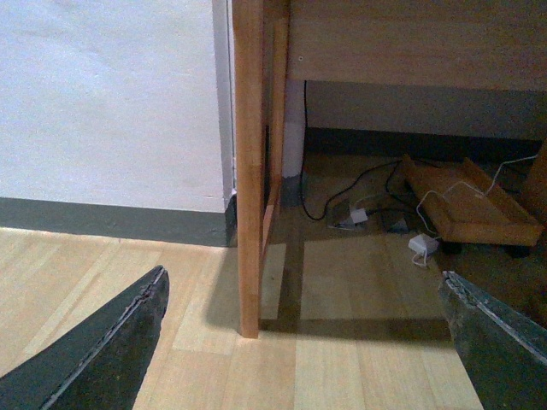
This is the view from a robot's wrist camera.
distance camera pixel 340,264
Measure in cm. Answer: 87.9
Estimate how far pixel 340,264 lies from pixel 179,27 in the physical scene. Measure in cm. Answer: 65.4
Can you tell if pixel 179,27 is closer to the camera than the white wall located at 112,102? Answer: Yep
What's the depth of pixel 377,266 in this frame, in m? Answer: 0.876
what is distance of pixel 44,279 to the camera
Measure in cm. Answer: 82.3
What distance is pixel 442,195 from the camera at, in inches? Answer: 41.6
